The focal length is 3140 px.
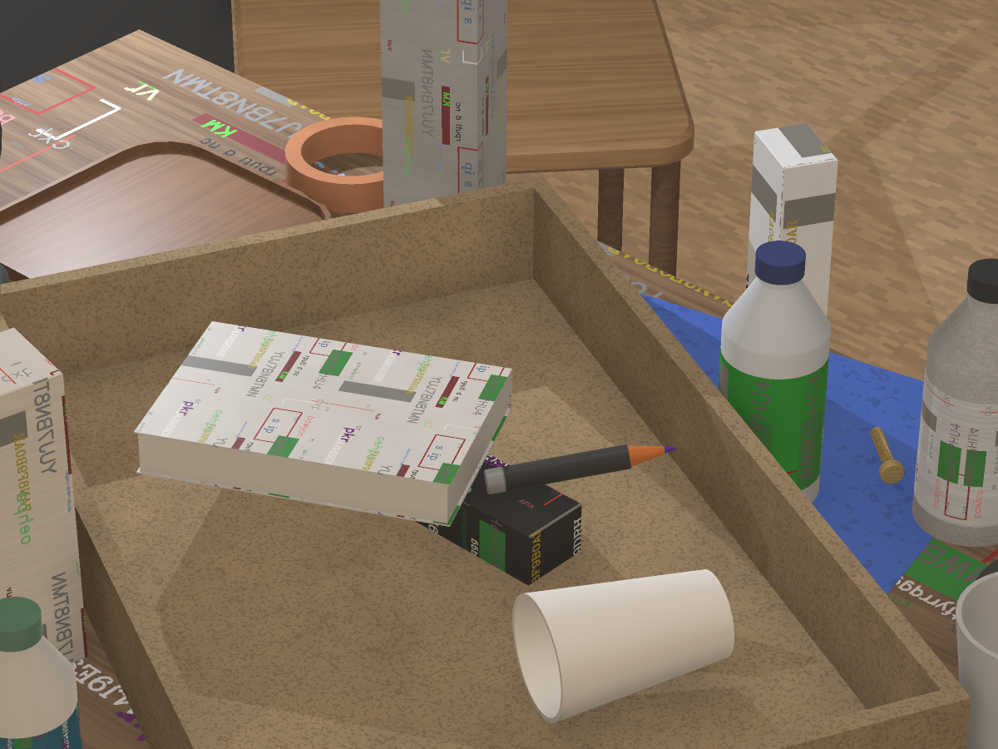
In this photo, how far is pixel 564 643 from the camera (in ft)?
5.693

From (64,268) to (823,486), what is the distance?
56.7 cm

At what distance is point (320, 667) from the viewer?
5.968ft

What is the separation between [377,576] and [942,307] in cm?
185.7

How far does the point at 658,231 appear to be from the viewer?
3.093 metres

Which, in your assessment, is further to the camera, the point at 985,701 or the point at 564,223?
the point at 564,223

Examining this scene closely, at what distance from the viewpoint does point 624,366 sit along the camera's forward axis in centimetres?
204.2

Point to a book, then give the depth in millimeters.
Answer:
(326, 423), 1906 millimeters

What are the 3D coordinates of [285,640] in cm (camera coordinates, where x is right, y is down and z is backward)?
(-12.5, 15.6, -184.0)

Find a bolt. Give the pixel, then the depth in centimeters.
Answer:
(889, 465), 197.0 centimeters

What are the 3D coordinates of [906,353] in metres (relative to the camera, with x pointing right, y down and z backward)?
(0.462, -0.024, -3.562)

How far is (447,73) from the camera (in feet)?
6.967

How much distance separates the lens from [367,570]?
189.7cm

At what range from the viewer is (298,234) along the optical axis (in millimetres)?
2084

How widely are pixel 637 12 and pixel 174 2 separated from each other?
0.478m

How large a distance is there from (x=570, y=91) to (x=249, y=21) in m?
0.360

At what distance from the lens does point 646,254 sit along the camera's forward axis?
12.268 ft

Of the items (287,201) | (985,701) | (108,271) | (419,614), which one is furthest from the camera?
(287,201)

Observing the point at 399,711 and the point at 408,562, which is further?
the point at 408,562
